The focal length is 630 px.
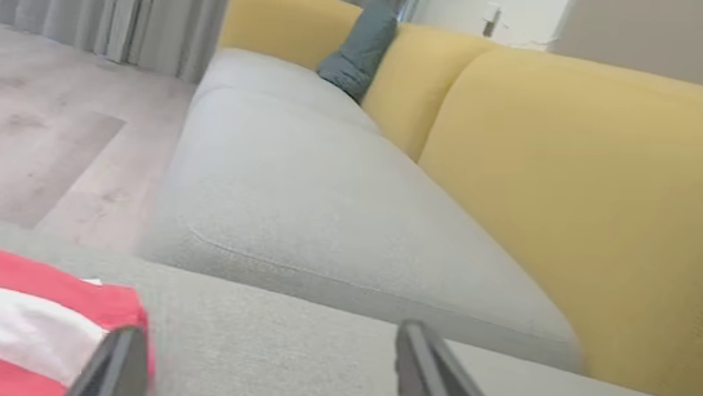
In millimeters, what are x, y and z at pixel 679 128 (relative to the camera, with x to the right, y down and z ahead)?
(433, -89, 916)

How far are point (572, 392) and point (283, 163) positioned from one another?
591 mm

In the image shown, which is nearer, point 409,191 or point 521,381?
point 521,381

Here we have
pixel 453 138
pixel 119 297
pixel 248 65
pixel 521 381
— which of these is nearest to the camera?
pixel 119 297

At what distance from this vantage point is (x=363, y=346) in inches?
18.81

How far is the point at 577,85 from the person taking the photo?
3.995 ft

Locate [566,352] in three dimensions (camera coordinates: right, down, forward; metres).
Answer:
(0.271, 0.197, 0.815)

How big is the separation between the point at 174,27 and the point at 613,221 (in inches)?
129.93

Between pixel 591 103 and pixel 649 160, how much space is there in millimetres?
233

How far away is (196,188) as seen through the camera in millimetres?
813

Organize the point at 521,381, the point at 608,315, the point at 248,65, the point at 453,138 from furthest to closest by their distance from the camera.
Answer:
the point at 248,65 > the point at 453,138 > the point at 608,315 > the point at 521,381

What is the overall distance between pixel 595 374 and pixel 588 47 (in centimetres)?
124.2

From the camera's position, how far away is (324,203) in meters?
0.860

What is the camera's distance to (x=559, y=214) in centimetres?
107.6

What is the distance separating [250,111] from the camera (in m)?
1.362

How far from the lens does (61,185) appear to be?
1.581m

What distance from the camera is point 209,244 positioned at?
692 mm

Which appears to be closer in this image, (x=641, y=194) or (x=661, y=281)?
(x=661, y=281)

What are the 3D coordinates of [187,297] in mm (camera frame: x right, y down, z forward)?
(-122, 74, 457)

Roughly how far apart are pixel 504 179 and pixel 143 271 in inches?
37.32

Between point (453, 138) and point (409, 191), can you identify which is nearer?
point (409, 191)

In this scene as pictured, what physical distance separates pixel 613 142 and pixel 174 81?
3092 mm

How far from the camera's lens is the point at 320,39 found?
116.28 inches
